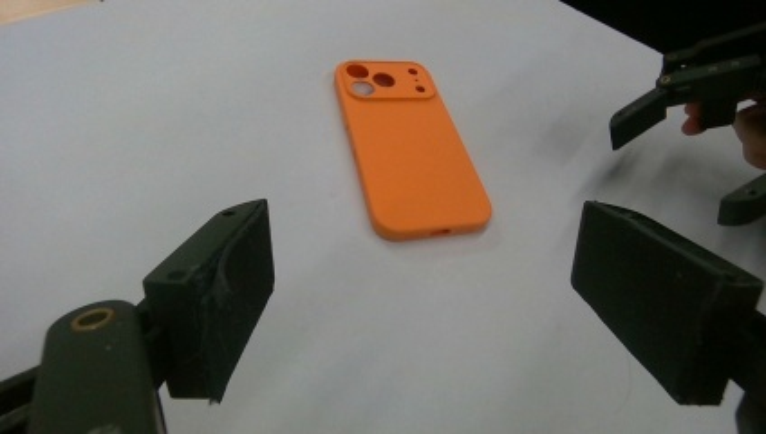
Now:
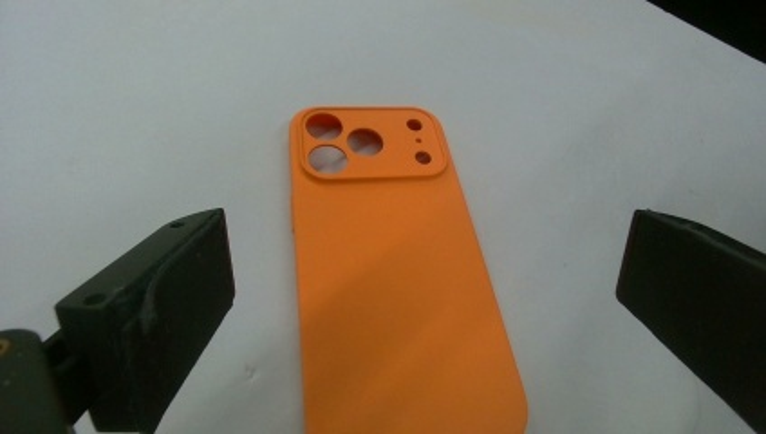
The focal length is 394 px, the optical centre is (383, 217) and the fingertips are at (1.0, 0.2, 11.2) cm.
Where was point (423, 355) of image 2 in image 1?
[431, 182]
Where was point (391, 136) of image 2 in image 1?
[399, 77]
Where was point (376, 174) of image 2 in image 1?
[393, 96]
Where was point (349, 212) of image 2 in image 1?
[380, 115]
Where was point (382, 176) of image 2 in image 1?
[396, 97]
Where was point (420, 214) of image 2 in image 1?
[421, 117]
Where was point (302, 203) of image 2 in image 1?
[351, 111]
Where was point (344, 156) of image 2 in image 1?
[372, 87]
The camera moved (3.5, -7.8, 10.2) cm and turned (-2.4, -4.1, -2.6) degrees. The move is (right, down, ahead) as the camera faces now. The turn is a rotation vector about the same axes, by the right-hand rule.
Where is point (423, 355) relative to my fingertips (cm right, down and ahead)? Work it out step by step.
In image 1: (431, 182)
Lens distortion: small
With the camera's turn undone = (431, 182) rotated by (2.4, 4.1, 2.6) degrees = (462, 168)
Parallax in y = 168 − 355 = -187 px
Pixels from centre = 168 − 217 = -49 px
Depth = (focal length × move down − pixels from centre × move ahead) ÷ parallax = (394 × (-7.8) − (-49) × 10.2) ÷ (-187) = (-3073.2 − (-499.8)) ÷ (-187) = -2573.4 ÷ (-187) = 13.8 cm
Right of the camera = (x − centre x) × depth ÷ focal length = (423 − 383) × 13.8 ÷ 394 = 1.4 cm
Down from the camera = (y − centre y) × depth ÷ focal length = (355 − 217) × 13.8 ÷ 394 = 4.8 cm
Offset = (right, down, depth) − fingertips = (1.4, 4.8, 13.8) − (1.0, 0.2, 11.2) = (0.4, 4.6, 2.6) cm
Between the fingers? no
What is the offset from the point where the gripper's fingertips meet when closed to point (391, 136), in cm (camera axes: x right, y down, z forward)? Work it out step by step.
In image 1: (399, 77)
Lens distortion: small
With the camera's turn undone = (399, 77) rotated by (2.4, 4.1, 2.6) degrees = (435, 59)
Parallax in y = 59 − 136 = -77 px
Pixels from centre = 59 − 217 = -158 px
Depth = (focal length × move down − pixels from centre × move ahead) ÷ parallax = (394 × (-7.8) − (-158) × 10.2) ÷ (-77) = (-3073.2 − (-1611.6)) ÷ (-77) = -1461.6 ÷ (-77) = 19.0 cm
Right of the camera = (x − centre x) × depth ÷ focal length = (391 − 383) × 19.0 ÷ 394 = 0.4 cm
Down from the camera = (y − centre y) × depth ÷ focal length = (136 − 217) × 19.0 ÷ 394 = -3.9 cm
Offset = (right, down, depth) − fingertips = (0.4, -3.9, 19.0) − (1.0, 0.2, 11.2) = (-0.6, -4.1, 7.8) cm
Between the fingers? no
